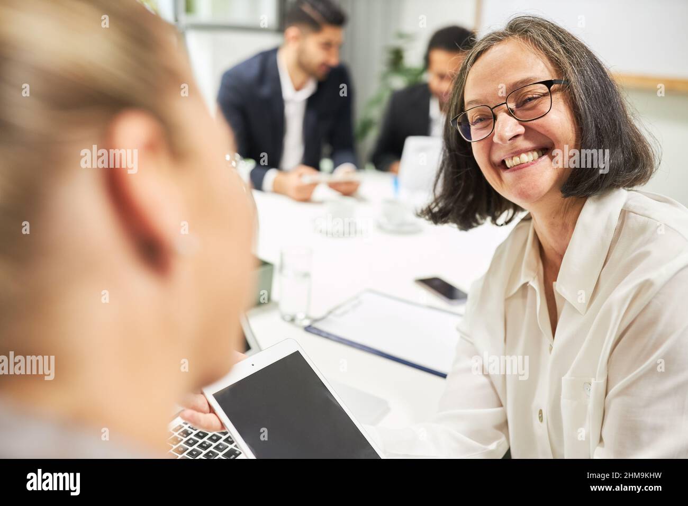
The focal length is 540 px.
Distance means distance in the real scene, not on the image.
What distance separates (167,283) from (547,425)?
23.3 inches

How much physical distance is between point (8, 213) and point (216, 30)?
2.68 m

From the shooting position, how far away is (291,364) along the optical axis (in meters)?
0.60

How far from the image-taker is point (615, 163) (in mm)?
656

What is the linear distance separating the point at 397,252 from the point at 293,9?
127 centimetres

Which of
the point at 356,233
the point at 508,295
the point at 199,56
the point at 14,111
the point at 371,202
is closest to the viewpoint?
the point at 14,111

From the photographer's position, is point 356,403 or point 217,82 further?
point 217,82

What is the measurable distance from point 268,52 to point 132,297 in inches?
80.1

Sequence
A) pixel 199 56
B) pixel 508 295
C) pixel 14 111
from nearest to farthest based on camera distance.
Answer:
pixel 14 111
pixel 508 295
pixel 199 56

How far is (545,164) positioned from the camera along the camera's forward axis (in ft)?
2.12

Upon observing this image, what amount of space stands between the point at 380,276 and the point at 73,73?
1.01m

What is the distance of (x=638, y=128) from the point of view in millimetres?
696

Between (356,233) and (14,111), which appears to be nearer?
(14,111)

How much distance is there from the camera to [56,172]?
9.3 inches

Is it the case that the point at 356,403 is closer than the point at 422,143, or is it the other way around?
the point at 356,403

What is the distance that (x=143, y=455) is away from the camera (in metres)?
0.29

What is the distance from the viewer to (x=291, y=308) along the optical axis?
1009mm

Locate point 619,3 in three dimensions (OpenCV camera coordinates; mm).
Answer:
(1036, -935, 2021)

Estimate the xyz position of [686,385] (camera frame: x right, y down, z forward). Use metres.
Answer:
(0.34, 0.13, 0.54)

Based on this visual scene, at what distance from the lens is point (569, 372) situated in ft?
2.10

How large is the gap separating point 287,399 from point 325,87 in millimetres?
1875

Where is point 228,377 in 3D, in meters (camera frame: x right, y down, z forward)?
(-0.12, 0.13, 0.57)

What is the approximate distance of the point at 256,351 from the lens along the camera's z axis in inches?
26.3
